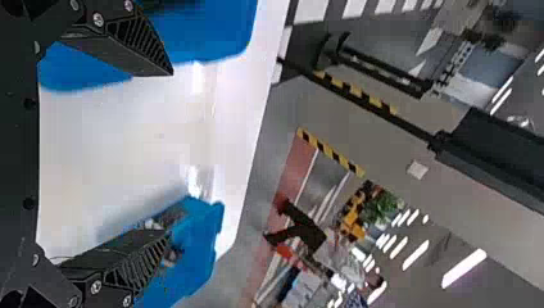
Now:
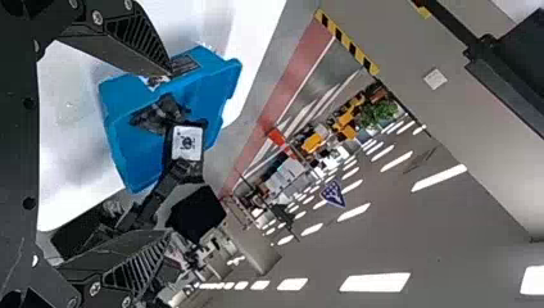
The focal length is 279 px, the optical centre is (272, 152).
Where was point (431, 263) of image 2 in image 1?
out of view
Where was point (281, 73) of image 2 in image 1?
[276, 188]
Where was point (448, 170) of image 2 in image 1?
[469, 257]
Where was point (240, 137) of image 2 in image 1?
[246, 258]
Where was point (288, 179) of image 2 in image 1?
[305, 295]
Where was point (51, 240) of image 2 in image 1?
out of view
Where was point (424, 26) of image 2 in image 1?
[390, 128]
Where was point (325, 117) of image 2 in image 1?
[330, 220]
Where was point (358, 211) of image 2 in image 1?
out of view
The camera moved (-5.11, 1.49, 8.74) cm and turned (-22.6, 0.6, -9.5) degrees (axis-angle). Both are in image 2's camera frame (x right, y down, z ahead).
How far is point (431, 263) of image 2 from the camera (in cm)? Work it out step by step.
Match in image 1: out of view, so can't triangulate
Depth by eye ≈ 302.3 cm
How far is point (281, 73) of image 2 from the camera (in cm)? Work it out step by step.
Match in image 1: (276, 188)
Lens distortion: small
Without the rotation = (276, 188) rotated by (22.6, -0.6, 9.5) degrees = (276, 76)
Disparity in x = 276 − 281 = -5 px, too small to triangulate
Depth by eye ≈ 327.5 cm
